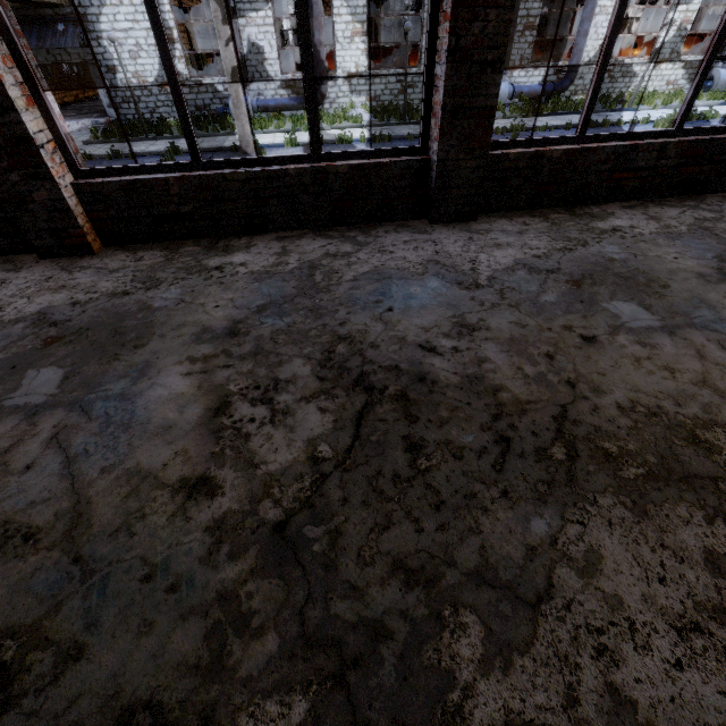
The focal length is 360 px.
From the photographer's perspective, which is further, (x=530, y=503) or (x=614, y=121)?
(x=614, y=121)

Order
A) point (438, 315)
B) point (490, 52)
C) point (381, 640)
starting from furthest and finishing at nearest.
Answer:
point (490, 52), point (438, 315), point (381, 640)

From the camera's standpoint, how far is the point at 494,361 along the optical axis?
101 inches

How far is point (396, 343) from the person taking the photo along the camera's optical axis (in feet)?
9.04

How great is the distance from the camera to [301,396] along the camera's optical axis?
2367mm

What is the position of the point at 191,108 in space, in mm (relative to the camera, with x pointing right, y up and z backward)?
(-8936, 13242, -18875)

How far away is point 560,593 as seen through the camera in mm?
1490

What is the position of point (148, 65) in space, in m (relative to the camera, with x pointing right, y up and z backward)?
(-10.40, 14.41, -17.56)

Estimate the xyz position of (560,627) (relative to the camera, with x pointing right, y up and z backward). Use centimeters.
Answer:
(77, -102, -140)

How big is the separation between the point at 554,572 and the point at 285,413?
5.22ft

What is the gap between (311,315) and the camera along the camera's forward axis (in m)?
3.06

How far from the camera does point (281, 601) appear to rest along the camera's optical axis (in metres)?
1.50

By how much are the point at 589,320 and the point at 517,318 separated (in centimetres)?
55

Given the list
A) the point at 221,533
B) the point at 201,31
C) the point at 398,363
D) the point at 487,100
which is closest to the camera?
the point at 221,533

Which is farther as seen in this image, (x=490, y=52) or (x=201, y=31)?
(x=201, y=31)

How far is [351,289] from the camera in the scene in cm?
337

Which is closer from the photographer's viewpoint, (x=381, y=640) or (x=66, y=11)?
(x=381, y=640)

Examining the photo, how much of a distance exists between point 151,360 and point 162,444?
86 cm

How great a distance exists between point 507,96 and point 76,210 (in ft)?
74.7

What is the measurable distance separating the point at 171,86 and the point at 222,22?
35.0 feet

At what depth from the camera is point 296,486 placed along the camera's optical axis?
1.89 meters

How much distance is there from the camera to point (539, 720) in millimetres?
1216

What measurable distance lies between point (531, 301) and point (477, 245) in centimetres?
117
